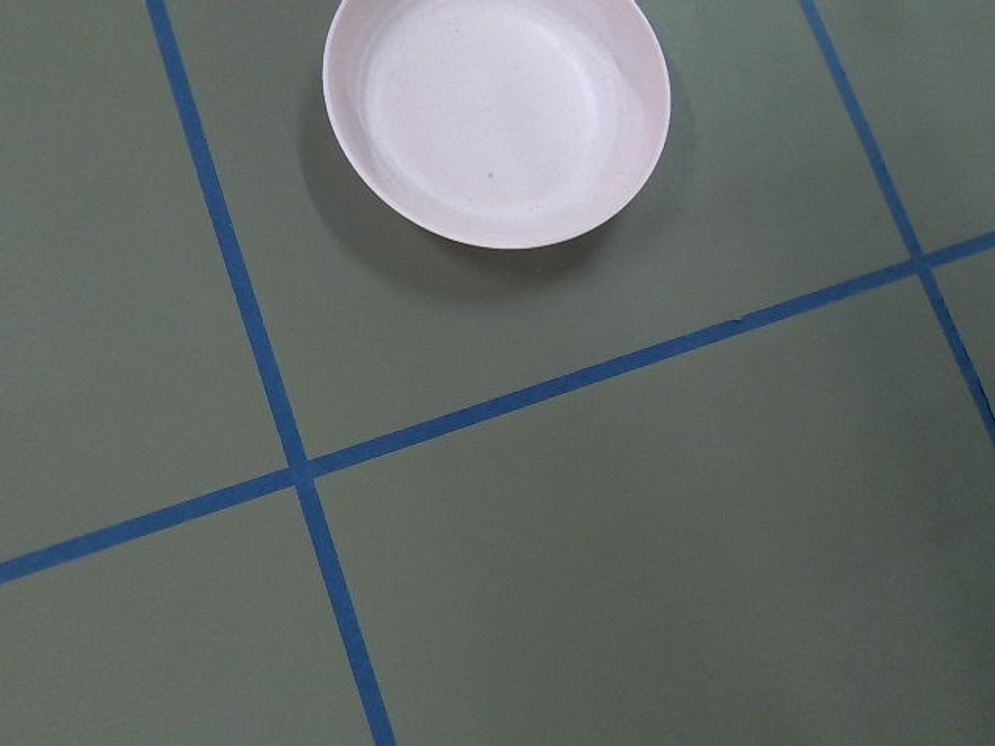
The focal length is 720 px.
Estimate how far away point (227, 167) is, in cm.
40.7
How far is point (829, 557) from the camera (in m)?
0.421
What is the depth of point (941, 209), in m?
0.472
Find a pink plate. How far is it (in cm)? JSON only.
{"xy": [506, 123], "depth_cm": 43.3}
